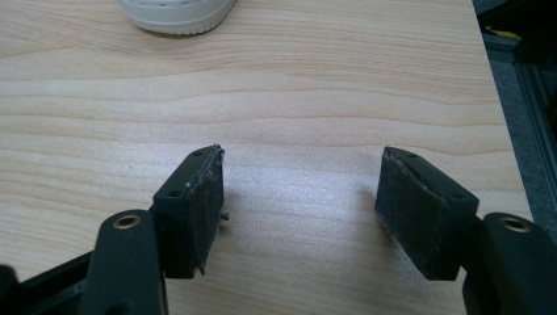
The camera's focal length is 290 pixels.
Distance of the spot at pixel column 495, row 34 from the lens (millimetres)? Roughly is fine. Answer in a sentence.
=> It's about 909 millimeters away.
Give me the range from the camera to the spot at pixel column 216, row 40. Report lengths in millimetres. Roughly is fine. Tell me briefly.
=> Roughly 151 millimeters.
Compute the depth of the spot at pixel column 167, row 248 in camera coordinates. Report lengths in millimetres. Roughly is fine. Tell me briefly.
=> Close to 67 millimeters.
dist the spot at pixel column 149, row 78 to the spot at pixel column 283, row 134 (millimetres)? Roughly is fine. Tell me briefly.
=> Estimated: 72 millimeters.
Who is nearer to the camera, the spot at pixel column 469, row 20 or the spot at pixel column 149, row 78? Tell me briefly.
=> The spot at pixel column 149, row 78.
From where this photo was taken, how far away is the spot at pixel column 331, row 227 (millimetres)? Roughly is fine. Tell me briefly.
=> Close to 102 millimeters.
Give the depth of the spot at pixel column 283, row 134 relative to the camera. Report lengths in millimetres. Roughly is fine. Tell me briefly.
=> Estimated at 122 millimeters.
Estimate the distance that separates the spot at pixel column 495, row 34 and the spot at pixel column 331, row 227. Report lengths in millimetres. Roughly is fine. Answer in a sentence.
=> The distance is about 1134 millimeters.
